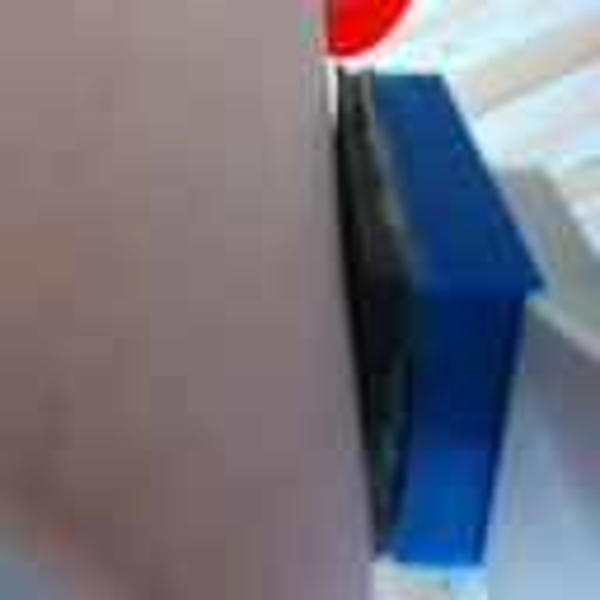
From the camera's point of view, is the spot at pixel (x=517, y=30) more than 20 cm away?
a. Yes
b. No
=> a. Yes
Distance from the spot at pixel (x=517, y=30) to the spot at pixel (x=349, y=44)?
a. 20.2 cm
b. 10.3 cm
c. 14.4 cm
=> c. 14.4 cm
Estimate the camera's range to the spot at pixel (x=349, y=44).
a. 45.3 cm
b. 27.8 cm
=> a. 45.3 cm
